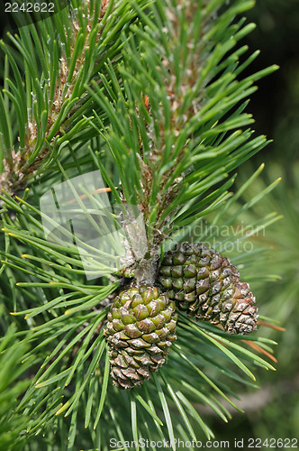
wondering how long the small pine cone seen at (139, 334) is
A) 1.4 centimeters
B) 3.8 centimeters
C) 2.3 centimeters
B)
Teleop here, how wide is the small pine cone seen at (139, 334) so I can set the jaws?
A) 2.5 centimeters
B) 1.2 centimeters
A)
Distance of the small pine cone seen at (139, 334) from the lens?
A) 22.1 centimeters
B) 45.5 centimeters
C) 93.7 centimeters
A)
